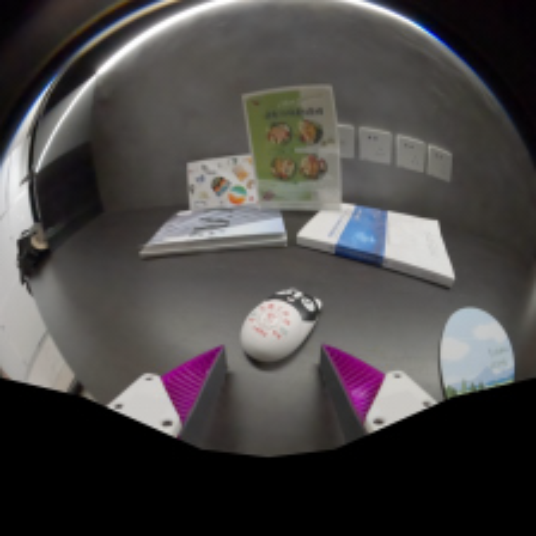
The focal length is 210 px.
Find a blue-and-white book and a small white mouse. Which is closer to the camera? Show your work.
Blue-and-white book: at (386, 238), depth ~ 34.8 cm
Small white mouse: at (281, 321), depth ~ 19.7 cm
Compare the depths: 19.7 < 34.8
Closer: small white mouse
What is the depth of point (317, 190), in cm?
46.4
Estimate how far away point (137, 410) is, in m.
0.060
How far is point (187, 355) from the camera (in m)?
0.203
